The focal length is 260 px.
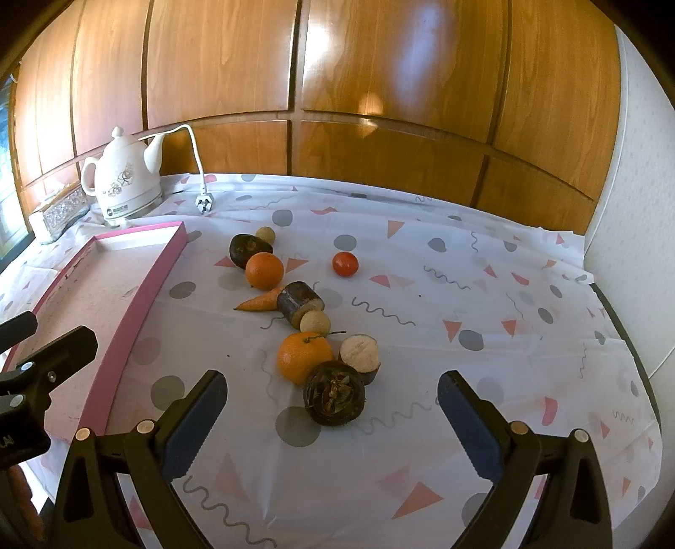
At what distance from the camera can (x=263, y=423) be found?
15.9 centimetres

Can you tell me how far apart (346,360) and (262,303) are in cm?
10.0

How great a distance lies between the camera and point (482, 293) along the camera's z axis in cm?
29.8

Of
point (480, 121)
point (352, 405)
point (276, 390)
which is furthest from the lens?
point (480, 121)

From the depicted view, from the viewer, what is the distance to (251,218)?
36.6cm

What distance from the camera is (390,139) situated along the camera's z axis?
41.8cm

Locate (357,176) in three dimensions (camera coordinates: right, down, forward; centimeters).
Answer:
(5.1, -23.1, 47.4)

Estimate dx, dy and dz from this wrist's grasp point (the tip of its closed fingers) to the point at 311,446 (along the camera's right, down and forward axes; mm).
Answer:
(-14, 64, 21)

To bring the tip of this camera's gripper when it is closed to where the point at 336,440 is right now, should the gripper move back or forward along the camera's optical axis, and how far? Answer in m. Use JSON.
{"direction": "forward", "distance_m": 0.027}

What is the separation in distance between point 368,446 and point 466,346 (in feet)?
0.47

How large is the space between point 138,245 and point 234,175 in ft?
0.80

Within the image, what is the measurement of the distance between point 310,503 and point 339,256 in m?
0.24

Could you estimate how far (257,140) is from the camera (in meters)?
0.44

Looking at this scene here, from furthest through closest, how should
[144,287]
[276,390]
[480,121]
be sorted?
[480,121], [144,287], [276,390]

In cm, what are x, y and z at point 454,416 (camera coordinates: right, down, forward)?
(4.8, 4.8, 8.6)

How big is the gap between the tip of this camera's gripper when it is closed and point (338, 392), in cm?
3.6

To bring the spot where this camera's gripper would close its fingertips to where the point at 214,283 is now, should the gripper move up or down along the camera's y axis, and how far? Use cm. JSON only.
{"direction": "up", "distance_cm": 4.8}

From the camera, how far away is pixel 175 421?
0.07 metres

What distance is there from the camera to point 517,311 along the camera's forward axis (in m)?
0.28

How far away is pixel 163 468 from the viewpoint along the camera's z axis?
0.05 meters

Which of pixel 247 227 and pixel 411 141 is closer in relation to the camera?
pixel 247 227

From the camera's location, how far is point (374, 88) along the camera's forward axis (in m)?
0.35

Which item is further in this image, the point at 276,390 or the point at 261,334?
the point at 261,334

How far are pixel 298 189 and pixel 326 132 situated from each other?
0.414ft

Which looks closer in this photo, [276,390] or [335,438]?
[335,438]

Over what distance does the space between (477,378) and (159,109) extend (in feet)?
2.45

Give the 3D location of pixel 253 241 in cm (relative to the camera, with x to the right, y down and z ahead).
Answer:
(-9.1, -6.1, 28.9)
